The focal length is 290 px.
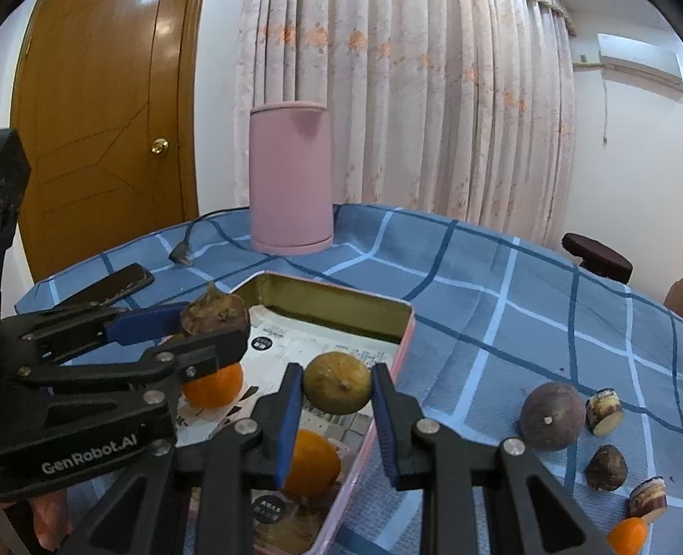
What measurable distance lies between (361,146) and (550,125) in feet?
5.324

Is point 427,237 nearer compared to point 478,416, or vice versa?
point 478,416

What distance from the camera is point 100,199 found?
0.750m

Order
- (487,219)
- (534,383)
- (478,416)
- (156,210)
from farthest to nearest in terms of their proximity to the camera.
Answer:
1. (487,219)
2. (156,210)
3. (534,383)
4. (478,416)

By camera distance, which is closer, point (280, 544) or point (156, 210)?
point (280, 544)

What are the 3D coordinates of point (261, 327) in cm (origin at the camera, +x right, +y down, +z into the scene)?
(-7.5, 4.6, 25.8)

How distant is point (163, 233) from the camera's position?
42.5 cm

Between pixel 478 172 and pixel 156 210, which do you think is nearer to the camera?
pixel 156 210

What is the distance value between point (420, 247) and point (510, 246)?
13.9 centimetres

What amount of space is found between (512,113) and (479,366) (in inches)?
68.65

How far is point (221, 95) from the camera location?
0.830 meters

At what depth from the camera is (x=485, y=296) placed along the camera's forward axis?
0.324 meters

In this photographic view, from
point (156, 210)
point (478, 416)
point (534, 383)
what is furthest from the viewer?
point (156, 210)

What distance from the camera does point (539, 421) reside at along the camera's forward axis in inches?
5.23

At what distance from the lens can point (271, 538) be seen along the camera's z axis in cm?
9.6

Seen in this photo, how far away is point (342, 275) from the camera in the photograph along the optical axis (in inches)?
14.29

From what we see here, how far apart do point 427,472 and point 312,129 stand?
400 mm

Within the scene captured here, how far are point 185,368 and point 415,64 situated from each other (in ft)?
4.530

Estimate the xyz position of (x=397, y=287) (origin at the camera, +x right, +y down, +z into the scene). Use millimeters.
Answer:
(68, 12, 349)

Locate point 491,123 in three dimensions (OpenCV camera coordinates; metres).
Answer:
(0.823, -0.863, 1.269)

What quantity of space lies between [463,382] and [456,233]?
0.860ft

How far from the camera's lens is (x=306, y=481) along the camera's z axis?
0.362 feet

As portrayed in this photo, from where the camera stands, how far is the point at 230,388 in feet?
0.547
